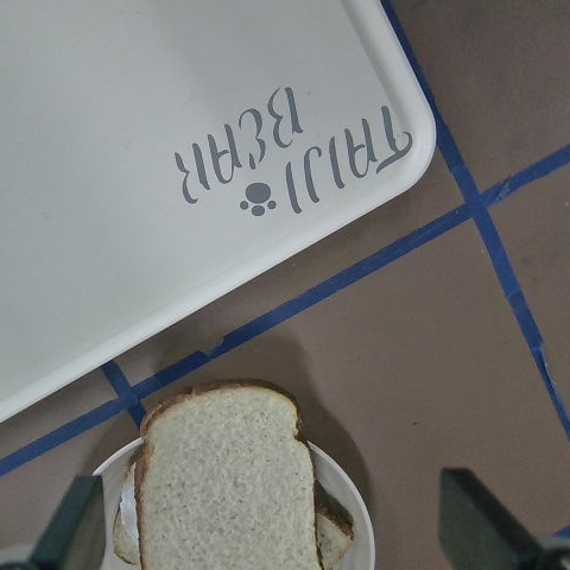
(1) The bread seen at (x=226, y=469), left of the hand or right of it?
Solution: Left.
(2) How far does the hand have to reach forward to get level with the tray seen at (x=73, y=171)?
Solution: 169 mm.
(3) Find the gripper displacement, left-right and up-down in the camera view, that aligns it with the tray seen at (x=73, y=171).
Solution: Left 102 mm, then up 109 mm.
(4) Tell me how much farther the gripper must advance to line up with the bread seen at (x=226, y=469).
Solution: 147 mm.
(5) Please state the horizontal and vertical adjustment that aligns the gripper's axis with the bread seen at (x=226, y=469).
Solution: Left 13 mm, then down 60 mm.
